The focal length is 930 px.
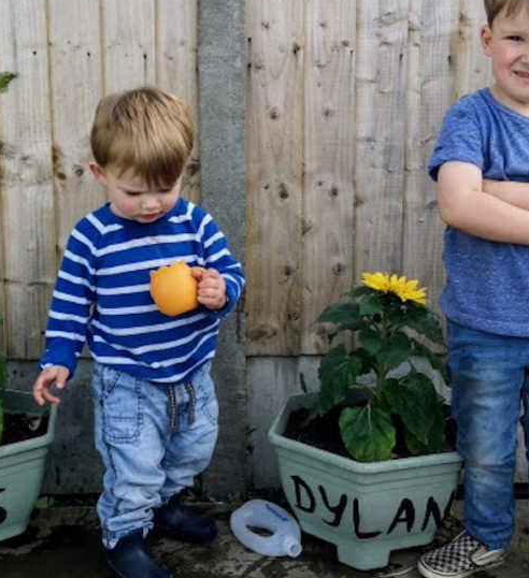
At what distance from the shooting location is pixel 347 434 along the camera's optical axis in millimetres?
2795

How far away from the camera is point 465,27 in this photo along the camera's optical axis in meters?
2.95

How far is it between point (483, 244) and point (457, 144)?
30cm

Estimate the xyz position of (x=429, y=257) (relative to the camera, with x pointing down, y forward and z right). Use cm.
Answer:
(-11, 316, 56)

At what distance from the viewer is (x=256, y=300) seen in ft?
10.5

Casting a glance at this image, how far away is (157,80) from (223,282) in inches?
31.4

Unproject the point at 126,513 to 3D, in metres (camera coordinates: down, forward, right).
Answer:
(0.65, 2.79, -0.40)

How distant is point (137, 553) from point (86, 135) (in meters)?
1.30

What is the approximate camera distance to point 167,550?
9.92ft

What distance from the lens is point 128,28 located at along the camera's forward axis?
9.61 feet

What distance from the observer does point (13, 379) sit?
3271 millimetres

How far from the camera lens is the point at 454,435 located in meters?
3.00

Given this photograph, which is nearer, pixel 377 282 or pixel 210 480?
pixel 377 282

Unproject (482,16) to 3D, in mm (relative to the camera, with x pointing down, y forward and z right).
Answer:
(-879, 2938, 704)

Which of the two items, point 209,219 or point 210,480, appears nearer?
point 209,219

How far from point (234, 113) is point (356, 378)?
94 centimetres

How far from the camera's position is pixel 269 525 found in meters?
3.07

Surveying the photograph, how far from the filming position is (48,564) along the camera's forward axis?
9.67ft

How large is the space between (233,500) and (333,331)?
0.69 m

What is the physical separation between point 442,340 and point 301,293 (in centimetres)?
54

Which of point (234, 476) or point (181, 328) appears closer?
point (181, 328)
